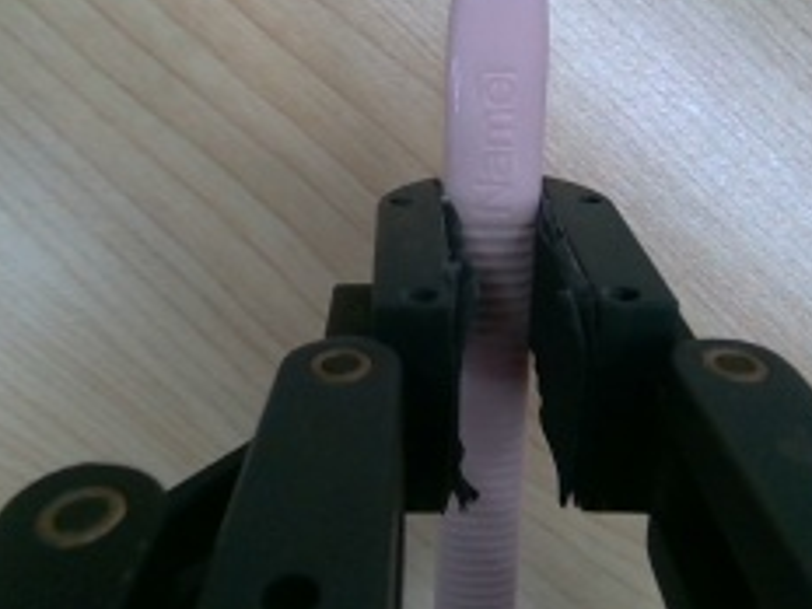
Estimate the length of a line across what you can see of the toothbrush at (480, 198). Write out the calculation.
Physical size: about 1.1 cm
Endpoints: (448, 198), (535, 200)
Size in the image = sqrt((535 - 448)^2 + (200 - 198)^2) = 87 px
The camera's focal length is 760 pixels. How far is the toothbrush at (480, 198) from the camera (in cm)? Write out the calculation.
Depth = focal length * physical size / size in the image = 760 * 1.1 / 87 = 9.6 cm
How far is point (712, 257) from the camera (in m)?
0.15
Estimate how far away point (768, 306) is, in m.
0.15
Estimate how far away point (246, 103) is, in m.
0.16
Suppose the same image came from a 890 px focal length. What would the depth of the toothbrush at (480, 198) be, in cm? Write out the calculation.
Depth = focal length * physical size / size in the image = 890 * 1.1 / 87 = 11.3 cm
